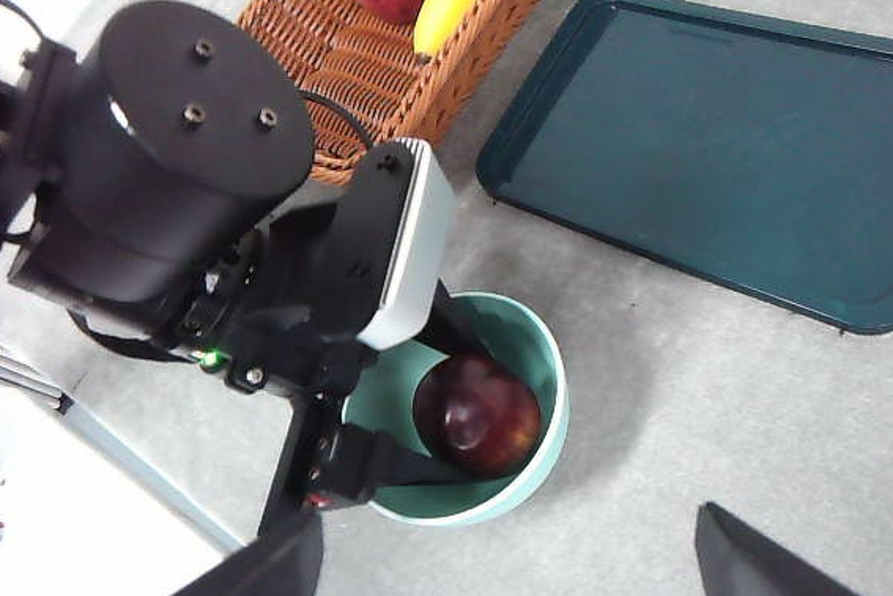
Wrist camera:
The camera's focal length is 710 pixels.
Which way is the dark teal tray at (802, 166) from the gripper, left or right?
right
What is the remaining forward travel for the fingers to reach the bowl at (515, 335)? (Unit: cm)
23.5
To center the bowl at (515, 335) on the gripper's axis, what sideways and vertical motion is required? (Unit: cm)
right 0.3 and down 4.7
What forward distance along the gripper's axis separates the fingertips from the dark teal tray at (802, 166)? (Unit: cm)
28.5
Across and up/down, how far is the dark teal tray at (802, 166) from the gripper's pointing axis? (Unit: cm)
right 15.6 and up 3.0
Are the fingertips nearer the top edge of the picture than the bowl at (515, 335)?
no
